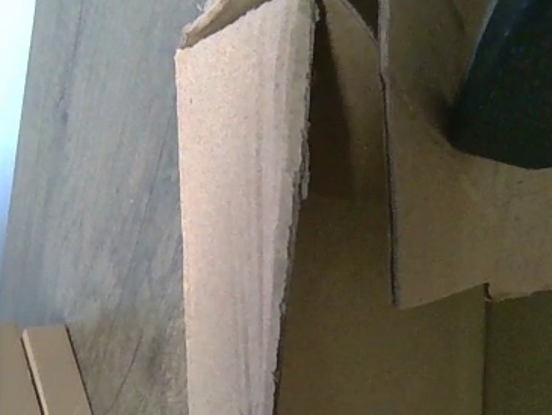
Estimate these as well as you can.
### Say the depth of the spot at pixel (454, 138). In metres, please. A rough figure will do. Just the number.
0.08

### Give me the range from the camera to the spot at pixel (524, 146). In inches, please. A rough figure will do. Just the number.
3

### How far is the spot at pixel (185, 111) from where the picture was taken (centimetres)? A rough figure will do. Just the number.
11

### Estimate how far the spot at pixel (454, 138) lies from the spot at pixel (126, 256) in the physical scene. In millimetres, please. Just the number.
293

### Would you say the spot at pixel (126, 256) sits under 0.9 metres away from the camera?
Yes

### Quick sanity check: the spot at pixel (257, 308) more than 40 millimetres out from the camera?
Yes

